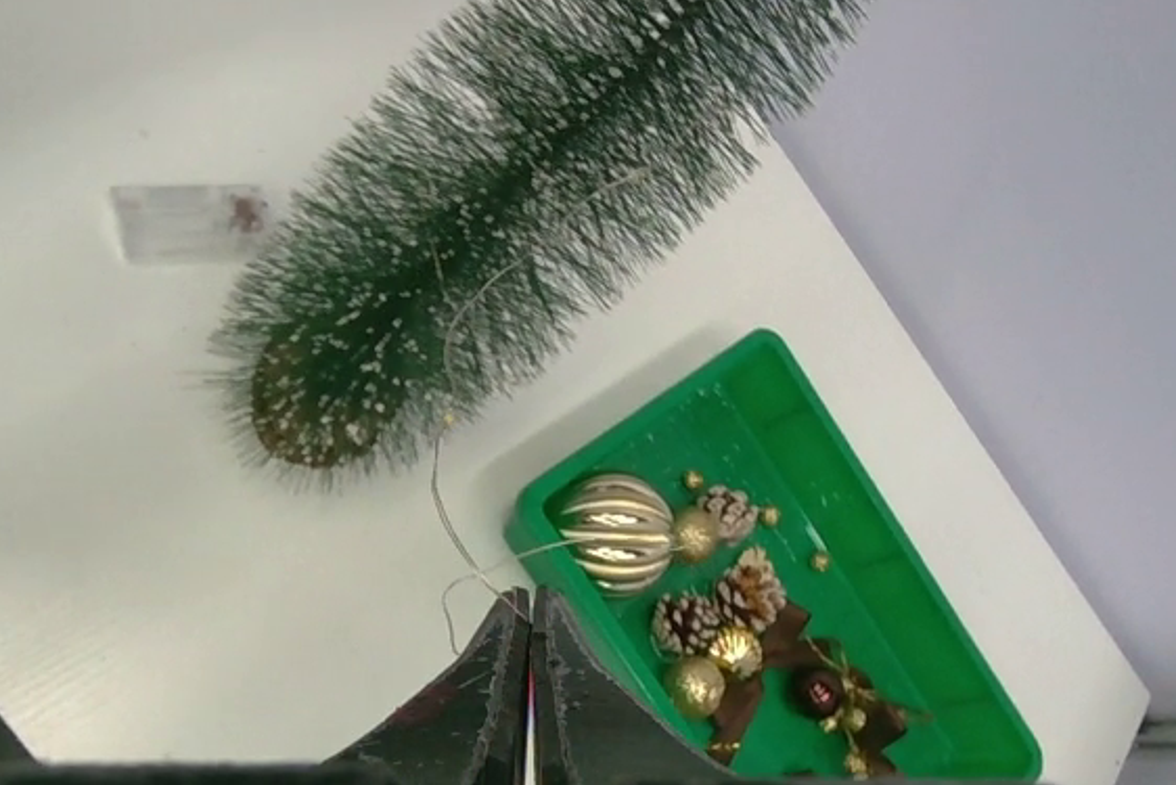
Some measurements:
With respect to the picture, does the green tray at x=745, y=423 head down or up to reach the pine cone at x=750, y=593?
Answer: down
Is the pine cone under 0.02 metres wide?
Answer: no
